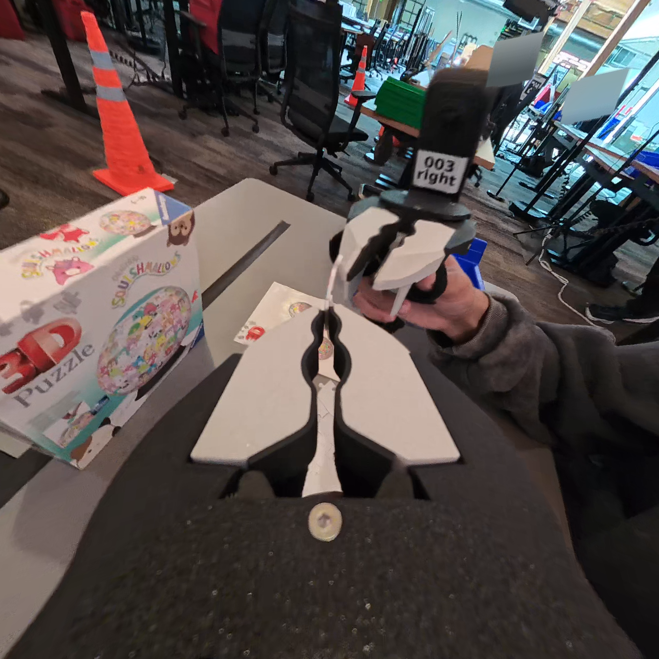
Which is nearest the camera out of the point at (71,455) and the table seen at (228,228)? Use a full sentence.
Comparing the point at (71,455) and the table seen at (228,228), the smaller distance from the camera belongs to the point at (71,455).
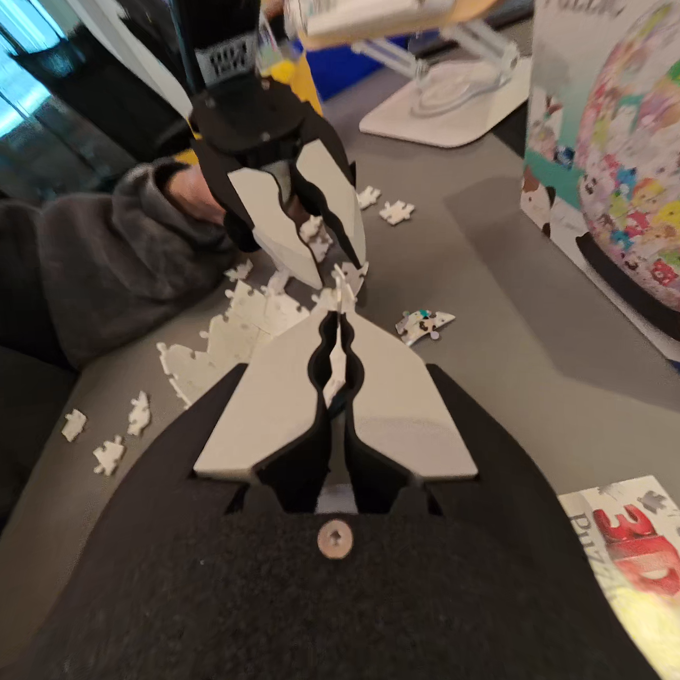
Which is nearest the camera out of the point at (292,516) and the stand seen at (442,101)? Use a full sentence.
Comparing the point at (292,516) and the stand seen at (442,101), the smaller distance from the camera belongs to the point at (292,516).
